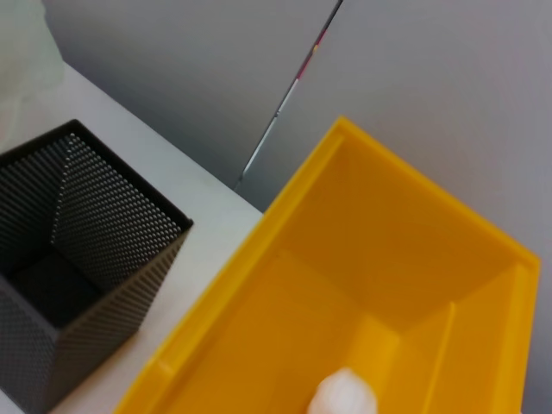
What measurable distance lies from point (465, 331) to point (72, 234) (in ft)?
0.733

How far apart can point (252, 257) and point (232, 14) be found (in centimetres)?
21.1

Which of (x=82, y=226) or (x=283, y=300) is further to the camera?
(x=283, y=300)

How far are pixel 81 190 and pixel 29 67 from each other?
12.5 cm

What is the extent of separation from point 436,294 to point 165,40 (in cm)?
27.1

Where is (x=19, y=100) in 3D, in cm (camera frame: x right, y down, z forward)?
(-15.7, -6.5, 31.6)

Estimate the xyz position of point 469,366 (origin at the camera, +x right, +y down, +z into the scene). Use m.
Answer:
(0.097, 0.081, 0.272)

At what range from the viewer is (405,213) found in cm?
30.9

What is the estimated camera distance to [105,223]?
260mm

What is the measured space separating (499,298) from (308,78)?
19.3cm

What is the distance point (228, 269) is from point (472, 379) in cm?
14.0

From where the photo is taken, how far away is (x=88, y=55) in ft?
1.441

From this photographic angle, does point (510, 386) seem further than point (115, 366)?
No

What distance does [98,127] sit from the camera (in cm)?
37.9

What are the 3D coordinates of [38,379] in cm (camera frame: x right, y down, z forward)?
(-10.1, 7.1, 21.8)

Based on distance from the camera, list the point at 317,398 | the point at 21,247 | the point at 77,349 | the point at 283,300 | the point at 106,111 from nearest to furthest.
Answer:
the point at 77,349 < the point at 21,247 < the point at 317,398 < the point at 283,300 < the point at 106,111

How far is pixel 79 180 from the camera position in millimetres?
248

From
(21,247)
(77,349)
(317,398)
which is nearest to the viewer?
(77,349)

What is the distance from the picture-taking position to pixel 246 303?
33.5 centimetres

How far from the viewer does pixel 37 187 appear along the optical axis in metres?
0.240

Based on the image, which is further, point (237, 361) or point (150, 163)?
point (150, 163)

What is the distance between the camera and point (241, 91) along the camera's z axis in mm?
402

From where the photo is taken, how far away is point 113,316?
22.0 cm
